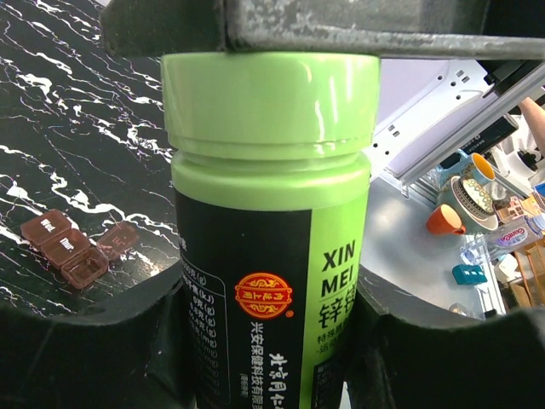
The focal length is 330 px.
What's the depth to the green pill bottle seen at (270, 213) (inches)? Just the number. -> 2.7
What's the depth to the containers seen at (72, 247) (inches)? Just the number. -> 13.4
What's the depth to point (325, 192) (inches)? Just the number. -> 2.7
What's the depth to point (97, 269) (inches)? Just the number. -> 13.6
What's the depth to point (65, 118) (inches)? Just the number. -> 17.6
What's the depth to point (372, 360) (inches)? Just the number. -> 3.2
